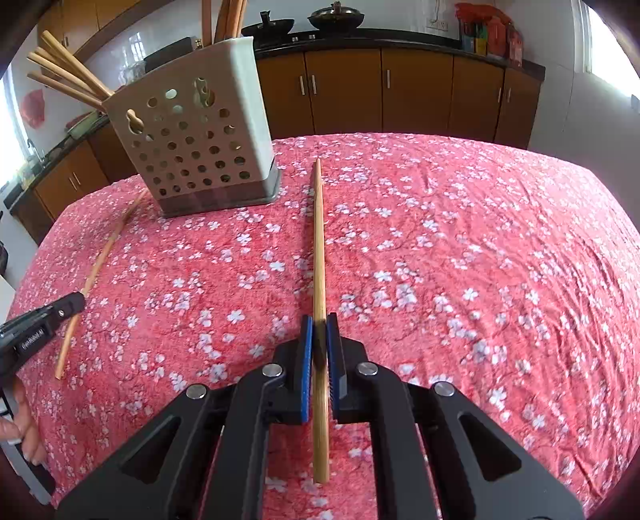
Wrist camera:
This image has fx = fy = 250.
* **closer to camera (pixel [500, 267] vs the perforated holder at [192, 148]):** pixel [500, 267]
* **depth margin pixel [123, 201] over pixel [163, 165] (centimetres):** 10
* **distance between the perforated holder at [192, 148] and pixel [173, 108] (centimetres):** 4
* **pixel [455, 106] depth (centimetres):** 105
